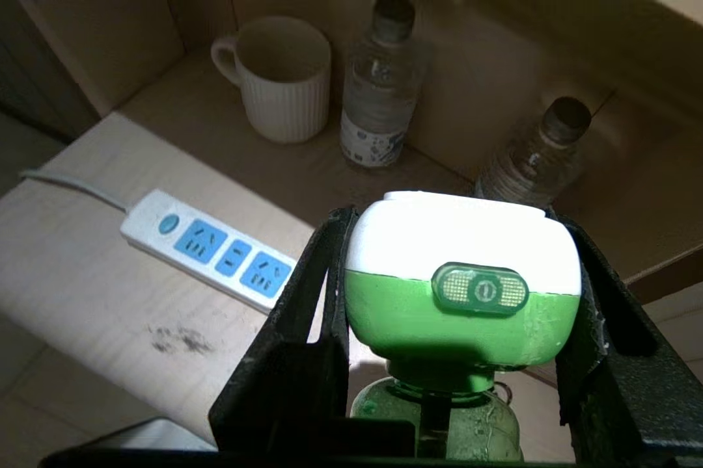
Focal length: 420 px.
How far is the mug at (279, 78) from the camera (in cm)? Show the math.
Real size ≈ 10.3 cm
Edge pixels: (243, 100), (330, 48)
Apparent size = √((330 − 243)² + (100 − 48)²) = 101 px
Depth = focal length × real size ÷ apparent size = 420 × 10.3 ÷ 101 = 42.8 cm
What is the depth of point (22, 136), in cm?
108.2
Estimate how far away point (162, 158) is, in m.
0.433
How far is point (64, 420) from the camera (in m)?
0.875
